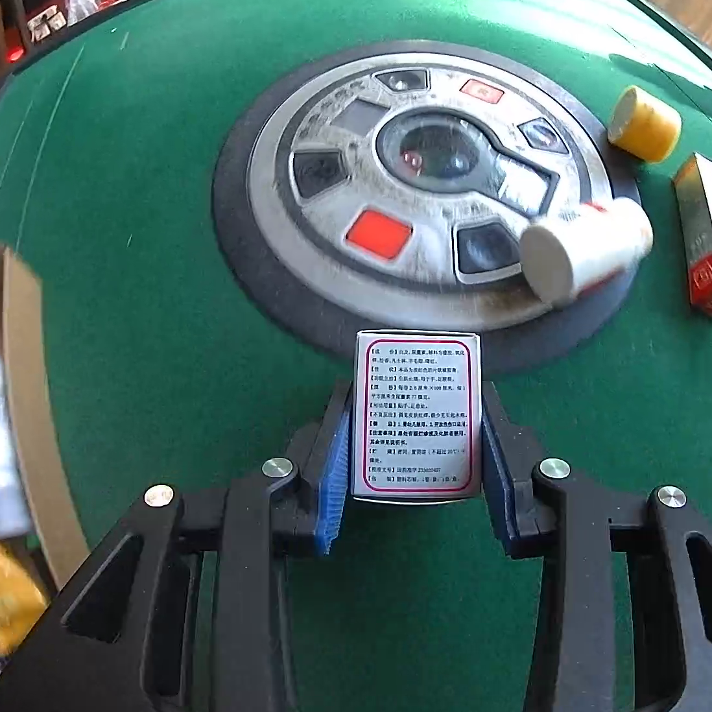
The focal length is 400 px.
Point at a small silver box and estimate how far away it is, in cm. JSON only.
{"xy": [416, 415], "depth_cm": 10.1}
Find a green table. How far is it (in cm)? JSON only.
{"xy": [126, 266], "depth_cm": 15.5}
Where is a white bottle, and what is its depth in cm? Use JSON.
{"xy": [587, 253], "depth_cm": 13.9}
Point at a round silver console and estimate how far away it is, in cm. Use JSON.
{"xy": [418, 188], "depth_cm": 18.2}
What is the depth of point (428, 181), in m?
0.184
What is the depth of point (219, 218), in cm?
16.9
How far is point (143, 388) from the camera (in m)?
0.134
